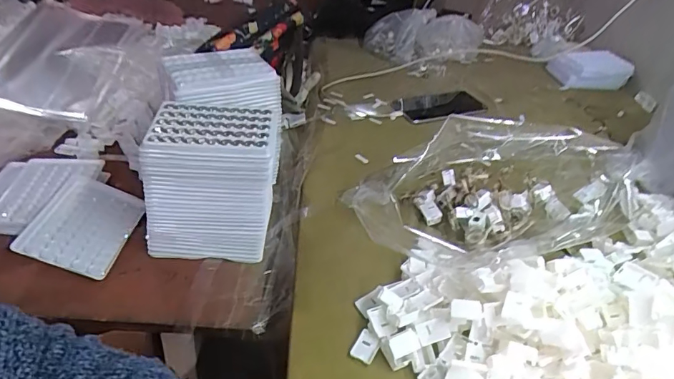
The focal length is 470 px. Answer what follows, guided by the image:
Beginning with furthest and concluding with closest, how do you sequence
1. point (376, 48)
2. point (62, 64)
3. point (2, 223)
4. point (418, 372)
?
point (376, 48) > point (62, 64) > point (2, 223) > point (418, 372)

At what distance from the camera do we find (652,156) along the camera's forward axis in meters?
0.670

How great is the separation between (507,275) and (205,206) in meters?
0.306

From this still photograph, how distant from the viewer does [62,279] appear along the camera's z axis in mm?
493

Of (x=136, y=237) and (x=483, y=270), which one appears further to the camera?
(x=136, y=237)

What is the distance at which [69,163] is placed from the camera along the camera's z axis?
0.617m

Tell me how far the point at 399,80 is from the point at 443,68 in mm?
93

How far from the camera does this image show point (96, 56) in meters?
0.712

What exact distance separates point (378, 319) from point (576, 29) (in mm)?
1003

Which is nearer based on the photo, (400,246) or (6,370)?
(6,370)

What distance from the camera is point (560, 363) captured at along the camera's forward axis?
35.3 cm

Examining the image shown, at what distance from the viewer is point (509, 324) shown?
382 mm

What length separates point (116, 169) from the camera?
0.633m

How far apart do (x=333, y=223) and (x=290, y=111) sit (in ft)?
0.942

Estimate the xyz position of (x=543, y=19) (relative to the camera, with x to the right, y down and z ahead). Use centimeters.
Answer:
(49.3, -40.6, 111.3)

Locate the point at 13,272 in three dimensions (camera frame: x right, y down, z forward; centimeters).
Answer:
(-34.5, 8.8, 49.7)

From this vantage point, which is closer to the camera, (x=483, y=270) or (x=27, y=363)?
(x=27, y=363)

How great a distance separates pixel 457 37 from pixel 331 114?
1.372 feet

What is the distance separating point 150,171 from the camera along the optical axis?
0.464 metres

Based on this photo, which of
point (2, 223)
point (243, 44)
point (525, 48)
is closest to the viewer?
point (2, 223)

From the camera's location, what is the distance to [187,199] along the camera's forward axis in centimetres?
48.8

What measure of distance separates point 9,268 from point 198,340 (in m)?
0.220

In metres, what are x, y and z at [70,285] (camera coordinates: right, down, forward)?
(-0.284, 0.103, 0.497)
